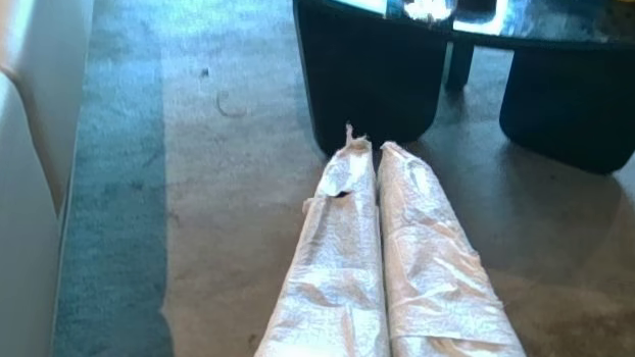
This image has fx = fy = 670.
Can you tell how far the surface at column 140, row 339 is from the camera (inches)?
approx. 37.0 inches
Can you tell how far the surface at column 454, row 104 is from the camera (inches)?
approx. 55.6 inches
Can you tell how far the surface at column 582, row 239 is from the camera (inches)?
approx. 43.9 inches
Can you tell how far the surface at column 596, row 105 is from the camera (inches)?
approx. 46.1 inches
Can you tell how far the surface at column 361, row 111 is from the camera (inches)?
approx. 47.0 inches
Can you tell how far the surface at column 221, row 113 is from the camera (inches)?
approx. 54.2 inches
Could you tell me how far apart the surface at column 596, row 105 and the surface at column 221, row 113 really are (inches)?
approx. 28.3 inches
